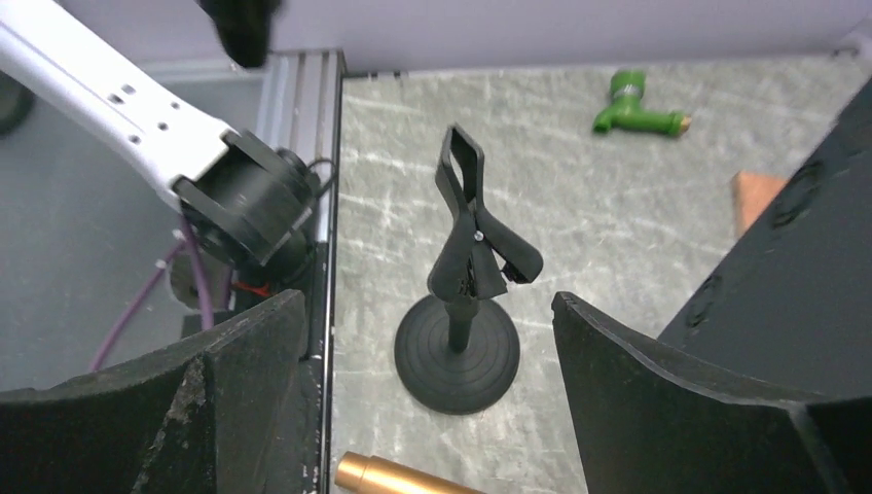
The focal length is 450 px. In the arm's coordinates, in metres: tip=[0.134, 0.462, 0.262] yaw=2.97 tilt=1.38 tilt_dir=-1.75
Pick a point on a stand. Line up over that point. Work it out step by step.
Stand: at (456, 345)
Where the gripper would land: (435, 417)
Offset right in the picture ~ 0.017 m
Offset up in the picture ~ 0.052 m
Picture right, in the arm's axes = (cos(yaw), sin(yaw)) = (cos(2.97), sin(2.97)) = (-0.985, 0.171)
Picture up, in the arm's axes = (-sin(yaw), cos(yaw)) = (-0.171, -0.985)
Move = offset right * picture right + offset up * picture up = 0.017 * (-0.985, 0.171) + 0.052 * (-0.171, -0.985) = (-0.026, -0.048) m
Target = tip + move = (0.134, 0.462) + (-0.026, -0.048) = (0.108, 0.414) m
Length of the move = sqrt((-0.026)**2 + (-0.048)**2) = 0.055 m
Lined up already (within 0.02 m)? 0.055 >= 0.02, so no
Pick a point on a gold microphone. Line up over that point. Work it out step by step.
Gold microphone: at (367, 475)
Where the gripper would land: (435, 417)
Offset right in the picture ~ -0.049 m
Offset up in the picture ~ -0.044 m
Picture right, in the arm's axes = (cos(yaw), sin(yaw)) = (cos(2.97), sin(2.97)) = (-0.985, 0.171)
Picture up, in the arm's axes = (-sin(yaw), cos(yaw)) = (-0.171, -0.985)
Move = offset right * picture right + offset up * picture up = -0.049 * (-0.985, 0.171) + (-0.044) * (-0.171, -0.985) = (0.056, 0.035) m
Target = tip + move = (0.134, 0.462) + (0.056, 0.035) = (0.190, 0.497) m
Length of the move = sqrt(0.056**2 + 0.035**2) = 0.066 m
Lined up already (within 0.02 m)? 0.066 >= 0.02, so no
